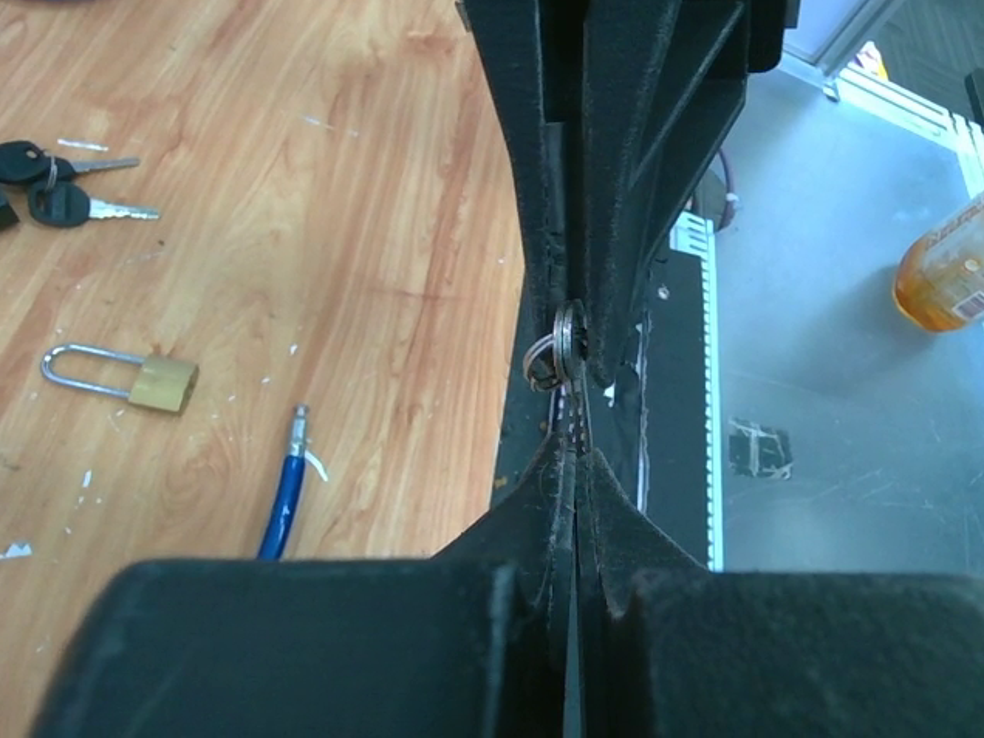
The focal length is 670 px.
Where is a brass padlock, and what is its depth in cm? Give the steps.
Pixel: (167, 375)
Edge pixels: (43, 359), (191, 389)
Size in the image = sqrt((191 - 43)**2 + (389 - 359)**2) = 151 px
True size ~ 7.8 cm
Distance from the camera = focal length * true size / size in the image = 670 * 7.8 / 151 = 34.6 cm
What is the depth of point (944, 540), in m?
0.55
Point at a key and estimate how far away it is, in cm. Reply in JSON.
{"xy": [17, 161], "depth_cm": 37.6}
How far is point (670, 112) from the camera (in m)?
0.13
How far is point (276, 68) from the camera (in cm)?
50.1
